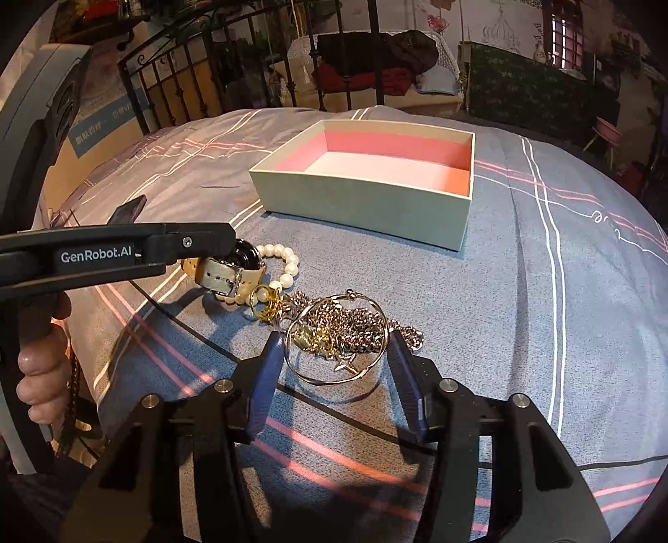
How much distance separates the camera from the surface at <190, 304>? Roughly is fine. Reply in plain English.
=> Its depth is about 179 mm.
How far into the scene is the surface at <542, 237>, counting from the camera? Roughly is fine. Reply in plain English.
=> Depth: 183 mm.
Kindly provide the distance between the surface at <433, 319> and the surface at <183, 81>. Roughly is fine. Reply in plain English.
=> Around 1355 mm, point to point.
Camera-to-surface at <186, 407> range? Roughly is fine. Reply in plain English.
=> I'd estimate 62 mm.
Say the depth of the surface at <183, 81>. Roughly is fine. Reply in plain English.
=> 798 mm, roughly.
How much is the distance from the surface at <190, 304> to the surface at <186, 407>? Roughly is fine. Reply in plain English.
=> Somewhere around 136 mm.
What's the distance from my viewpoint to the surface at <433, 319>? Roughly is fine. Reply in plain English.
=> Roughly 151 mm.
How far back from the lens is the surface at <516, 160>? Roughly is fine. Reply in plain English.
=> Maybe 279 mm.
